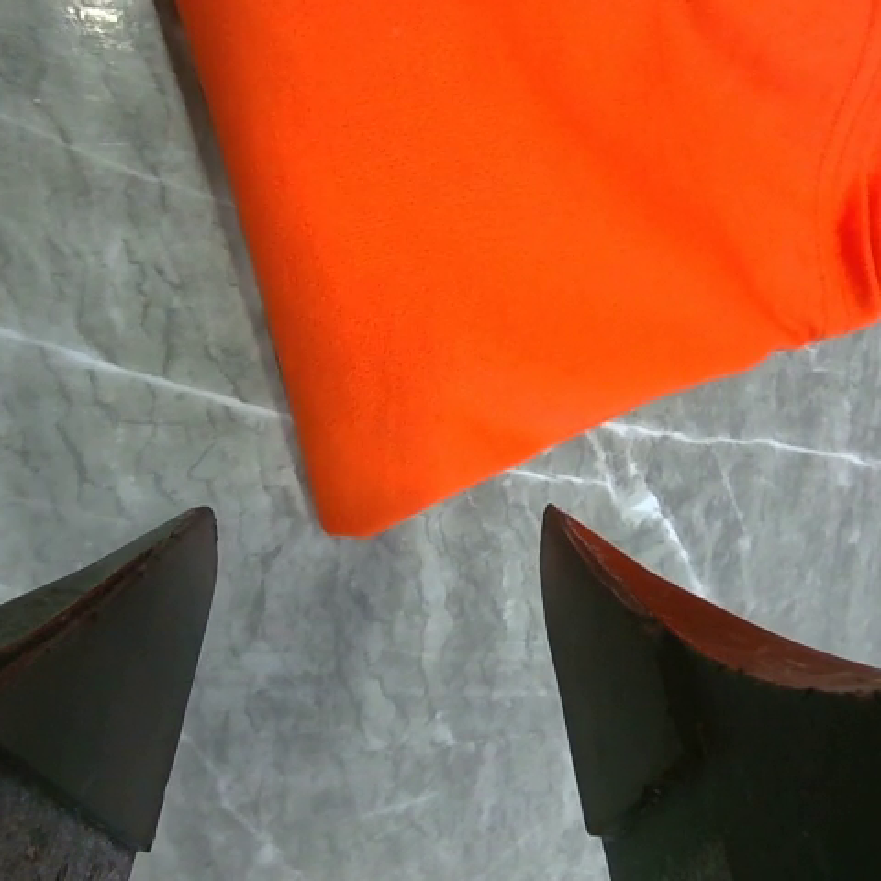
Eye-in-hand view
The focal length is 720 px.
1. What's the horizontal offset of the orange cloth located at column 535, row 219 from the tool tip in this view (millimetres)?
For the orange cloth located at column 535, row 219: 38 mm right.
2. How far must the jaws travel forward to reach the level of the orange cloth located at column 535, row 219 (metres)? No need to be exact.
The orange cloth located at column 535, row 219 is 0.07 m ahead.
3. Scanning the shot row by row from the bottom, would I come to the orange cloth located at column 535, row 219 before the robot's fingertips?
No.
